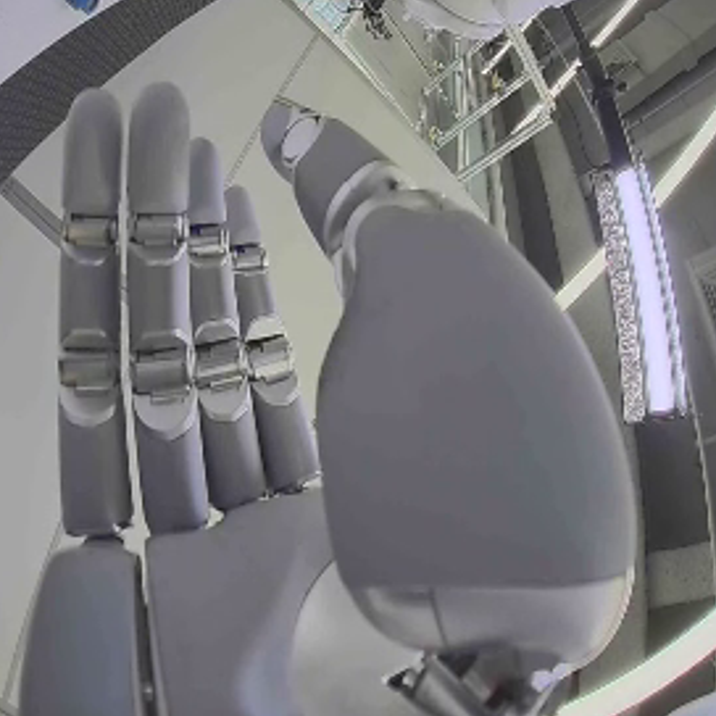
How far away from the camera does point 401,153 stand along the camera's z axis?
1.143m

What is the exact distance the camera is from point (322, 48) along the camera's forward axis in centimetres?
102.1

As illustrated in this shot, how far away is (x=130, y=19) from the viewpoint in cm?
23.5

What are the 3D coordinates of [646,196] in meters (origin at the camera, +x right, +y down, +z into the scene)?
(0.559, -0.219, 0.528)

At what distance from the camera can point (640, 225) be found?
53.8cm

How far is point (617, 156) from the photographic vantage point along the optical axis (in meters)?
0.556

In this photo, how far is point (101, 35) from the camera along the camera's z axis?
0.688 feet

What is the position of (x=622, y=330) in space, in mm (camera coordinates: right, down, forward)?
(477, -21, 549)

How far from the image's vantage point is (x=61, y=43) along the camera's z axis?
6.61 inches

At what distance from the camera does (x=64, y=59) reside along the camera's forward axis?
0.183 metres

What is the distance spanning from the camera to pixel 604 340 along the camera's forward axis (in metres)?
2.055
